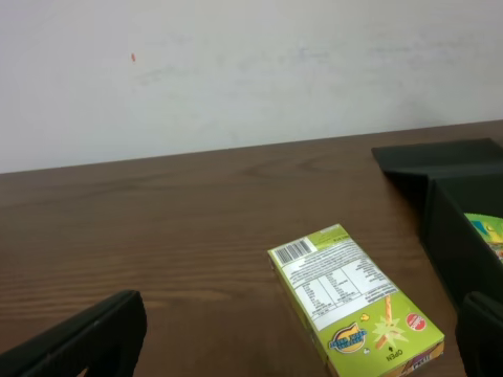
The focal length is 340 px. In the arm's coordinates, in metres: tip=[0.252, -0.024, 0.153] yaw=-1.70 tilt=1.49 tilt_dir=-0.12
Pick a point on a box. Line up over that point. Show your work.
Box: at (375, 336)
Going straight down, the gripper lands: below the picture
Error right in the picture ≈ 0.046 m
Error up in the picture ≈ 0.089 m
Picture right, in the arm's axes = (cos(yaw), sin(yaw)) = (cos(-1.70), sin(-1.70)) = (-0.129, -0.992)
Picture up, in the arm's axes = (-sin(yaw), cos(yaw)) = (0.992, -0.129)
Move = error right · picture right + error up · picture up = 0.046 · (-0.129, -0.992) + 0.089 · (0.992, -0.129) = (0.082, -0.057) m
Target = tip + move = (0.252, -0.024) + (0.082, -0.057) = (0.334, -0.081) m
Distance to move = √(0.082² + (-0.057)²) = 0.100 m
Lined up before the move (within 0.02 m)? 0.100 ≥ 0.02, so no
